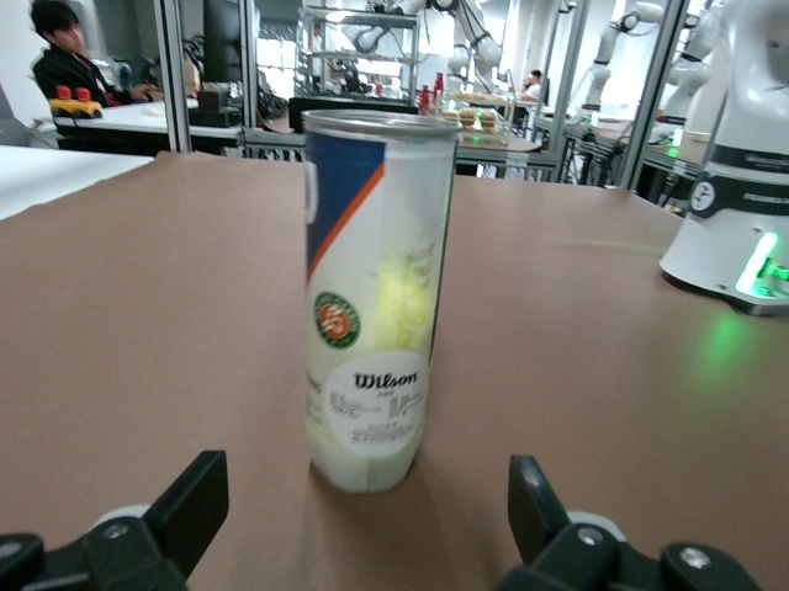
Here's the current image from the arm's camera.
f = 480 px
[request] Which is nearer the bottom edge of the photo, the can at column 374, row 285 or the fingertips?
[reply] the fingertips
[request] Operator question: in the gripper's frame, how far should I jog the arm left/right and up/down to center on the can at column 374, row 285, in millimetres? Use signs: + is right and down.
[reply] [-1, -65]
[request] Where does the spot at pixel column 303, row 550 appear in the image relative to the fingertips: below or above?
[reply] below
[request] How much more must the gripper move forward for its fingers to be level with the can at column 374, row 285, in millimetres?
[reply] 58
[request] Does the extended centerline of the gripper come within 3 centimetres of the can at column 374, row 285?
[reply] no
